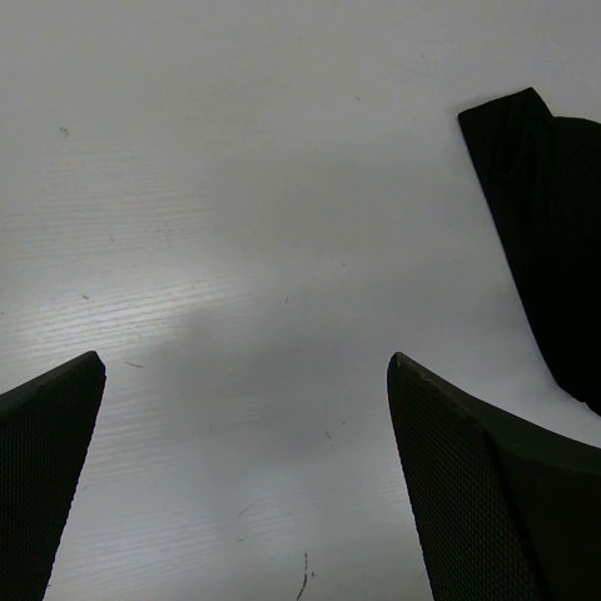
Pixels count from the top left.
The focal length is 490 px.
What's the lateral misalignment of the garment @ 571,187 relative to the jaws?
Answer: Right 24.9 cm
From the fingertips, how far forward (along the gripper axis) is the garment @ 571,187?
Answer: 23.7 cm
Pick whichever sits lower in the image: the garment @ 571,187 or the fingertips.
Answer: The fingertips
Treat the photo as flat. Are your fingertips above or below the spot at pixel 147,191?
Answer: Below
